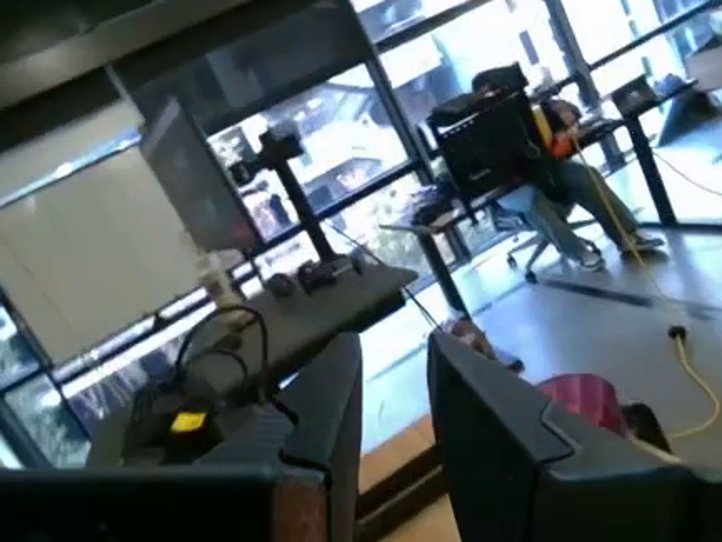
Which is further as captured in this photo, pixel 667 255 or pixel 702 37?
pixel 702 37

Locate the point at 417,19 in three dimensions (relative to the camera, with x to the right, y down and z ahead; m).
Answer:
(0.394, -1.767, 3.760)

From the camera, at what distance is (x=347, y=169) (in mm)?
3704

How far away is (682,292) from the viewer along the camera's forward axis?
2454 millimetres

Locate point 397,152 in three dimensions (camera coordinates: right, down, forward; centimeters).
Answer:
(25.3, -83.0, 378.2)

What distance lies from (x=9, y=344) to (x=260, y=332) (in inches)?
107.43

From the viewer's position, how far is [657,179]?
3006mm

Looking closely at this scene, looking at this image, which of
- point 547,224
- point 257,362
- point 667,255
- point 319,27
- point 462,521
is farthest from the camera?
point 319,27

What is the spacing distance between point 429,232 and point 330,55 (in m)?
1.786

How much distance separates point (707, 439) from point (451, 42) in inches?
122.58

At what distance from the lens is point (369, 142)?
3.718 m

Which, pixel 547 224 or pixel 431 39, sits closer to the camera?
pixel 547 224

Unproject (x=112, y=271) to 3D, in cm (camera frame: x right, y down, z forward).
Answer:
(-135.0, -0.1, 289.3)

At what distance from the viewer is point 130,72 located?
3.205 meters

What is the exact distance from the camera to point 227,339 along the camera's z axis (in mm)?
1169

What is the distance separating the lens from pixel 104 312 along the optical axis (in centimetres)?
290.5

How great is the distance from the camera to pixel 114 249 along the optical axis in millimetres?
2886

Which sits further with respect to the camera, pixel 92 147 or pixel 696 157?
pixel 696 157

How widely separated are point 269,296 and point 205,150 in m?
0.520

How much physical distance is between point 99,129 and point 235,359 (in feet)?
8.552

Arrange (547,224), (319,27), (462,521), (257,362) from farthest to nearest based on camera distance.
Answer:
(319,27), (547,224), (257,362), (462,521)

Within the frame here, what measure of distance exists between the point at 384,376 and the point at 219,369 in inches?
83.85

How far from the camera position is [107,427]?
4.208ft
